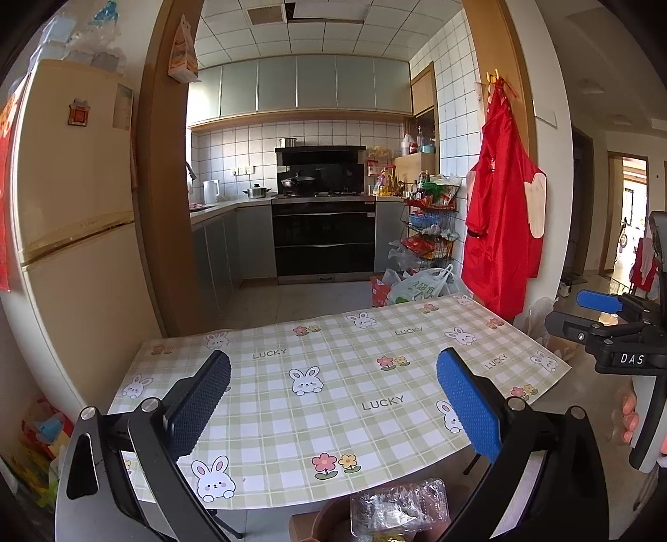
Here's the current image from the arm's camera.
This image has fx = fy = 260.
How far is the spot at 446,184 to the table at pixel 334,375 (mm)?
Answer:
Around 1496 mm, point to point.
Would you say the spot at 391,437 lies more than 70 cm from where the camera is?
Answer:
No.
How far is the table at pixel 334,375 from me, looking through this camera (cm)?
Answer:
It's roughly 57.8 cm from the lens.
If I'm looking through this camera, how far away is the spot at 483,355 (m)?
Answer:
0.595 m or so.
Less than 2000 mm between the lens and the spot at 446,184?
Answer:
Yes.
